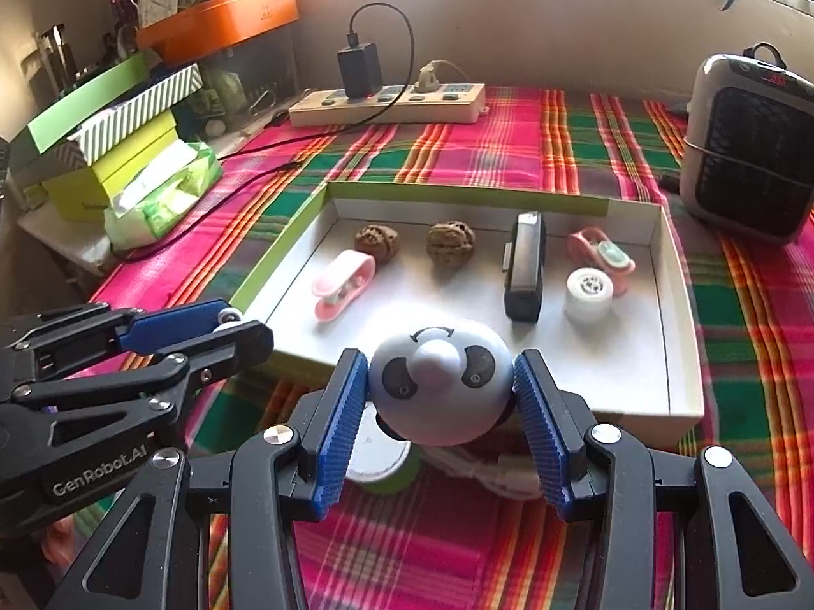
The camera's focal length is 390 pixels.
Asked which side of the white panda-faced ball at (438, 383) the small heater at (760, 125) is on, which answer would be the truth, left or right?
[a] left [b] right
b
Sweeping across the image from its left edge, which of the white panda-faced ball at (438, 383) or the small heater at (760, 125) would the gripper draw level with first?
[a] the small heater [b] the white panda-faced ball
b
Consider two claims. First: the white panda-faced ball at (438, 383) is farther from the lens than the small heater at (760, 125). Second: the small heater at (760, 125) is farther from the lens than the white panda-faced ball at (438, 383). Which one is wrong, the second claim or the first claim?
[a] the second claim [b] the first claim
b
